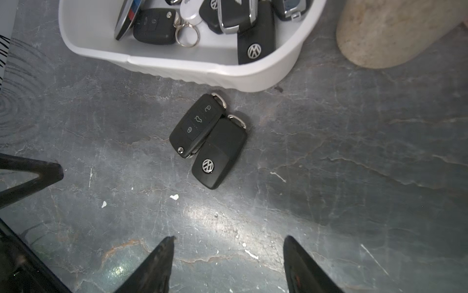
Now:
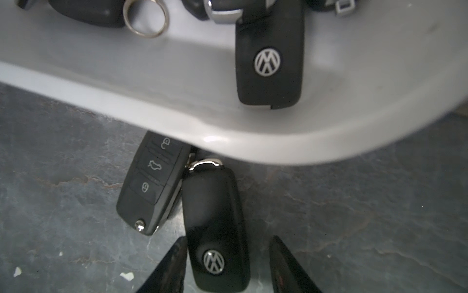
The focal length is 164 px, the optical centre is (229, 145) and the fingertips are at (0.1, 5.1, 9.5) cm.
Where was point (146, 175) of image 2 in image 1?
[192, 123]
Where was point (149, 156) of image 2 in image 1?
[196, 113]
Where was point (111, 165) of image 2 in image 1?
[165, 127]
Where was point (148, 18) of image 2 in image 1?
[187, 38]
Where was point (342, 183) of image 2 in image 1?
[306, 120]
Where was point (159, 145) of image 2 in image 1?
[203, 108]
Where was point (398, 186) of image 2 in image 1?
[339, 117]
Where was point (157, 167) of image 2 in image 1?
[199, 120]
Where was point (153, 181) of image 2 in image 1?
[195, 127]
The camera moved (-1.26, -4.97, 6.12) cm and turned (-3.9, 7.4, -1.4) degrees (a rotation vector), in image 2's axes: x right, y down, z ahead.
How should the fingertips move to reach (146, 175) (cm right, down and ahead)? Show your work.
Same point in image 1: (192, 123)
Lens distortion: small
Without the rotation = (192, 123) rotated by (3.9, -7.4, 1.4) degrees = (169, 109)
Shift in y = 109 - 175 = -66 px
Pixels from centre = 109 - 145 = -36 px
Depth = (focal length × move down - pixels from centre × move ahead) / shift = (164 × (-4.97) - (-36) × 6.12) / (-66) = (-815.08 - (-220.32)) / (-66) = -594.76 / (-66) = 9.0 cm
Right of the camera ≈ -4.6 cm
Down from the camera ≈ 1.5 cm
Offset = (right, down, depth) - fingertips = (-4.6, 1.5, 9.0) - (0.1, 5.1, 9.5) = (-4.7, -3.6, -0.5) cm
Is that point where the fingertips would close? no
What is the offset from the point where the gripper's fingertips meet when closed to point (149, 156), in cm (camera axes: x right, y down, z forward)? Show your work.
Same point in image 1: (196, 113)
Lens distortion: small
Without the rotation = (196, 113) rotated by (3.9, -7.4, 1.4) degrees = (173, 99)
Shift in y = 99 - 156 = -57 px
Pixels from centre = 99 - 145 = -46 px
Depth = (focal length × move down - pixels from centre × move ahead) / shift = (164 × (-4.97) - (-46) × 6.12) / (-57) = (-815.08 - (-281.52)) / (-57) = -533.56 / (-57) = 9.4 cm
Right of the camera = (x - centre x) × depth / focal length = (149 - 229) × 9.4 / 164 = -4.6 cm
Down from the camera = (y - centre y) × depth / focal length = (156 - 145) × 9.4 / 164 = 0.6 cm
Offset = (right, down, depth) - fingertips = (-4.6, 0.6, 9.4) - (0.1, 5.1, 9.5) = (-4.7, -4.5, -0.1) cm
Is that point where the fingertips would close? no
